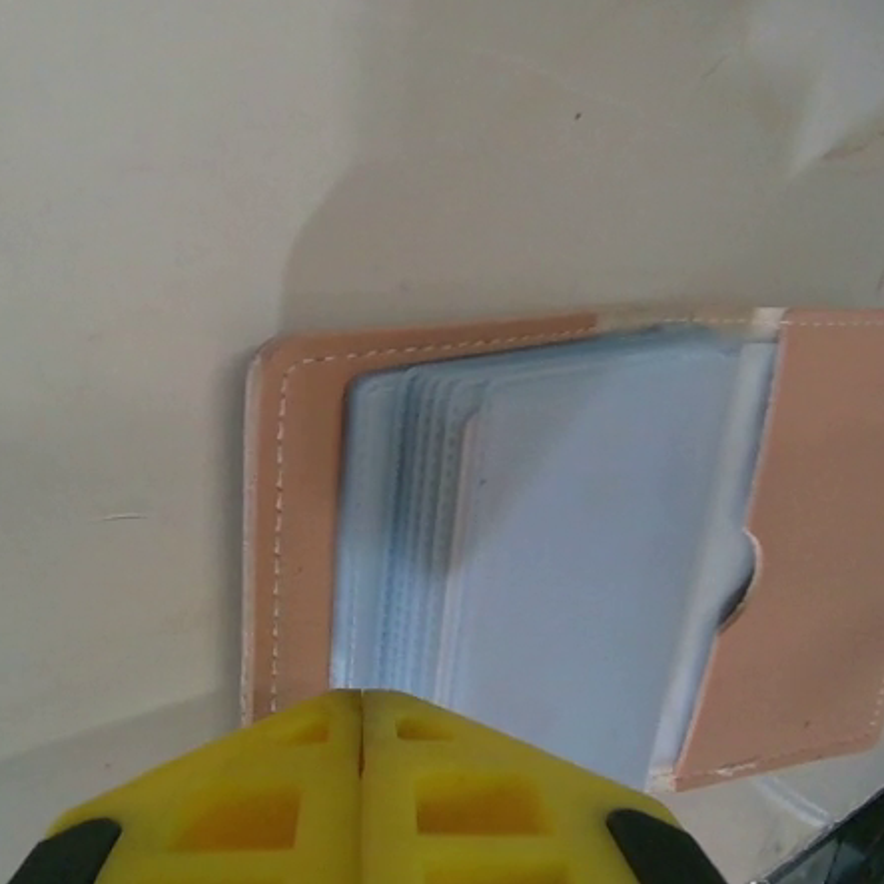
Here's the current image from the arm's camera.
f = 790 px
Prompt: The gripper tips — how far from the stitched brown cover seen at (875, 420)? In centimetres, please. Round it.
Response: Around 12 cm to the stitched brown cover seen at (875, 420).

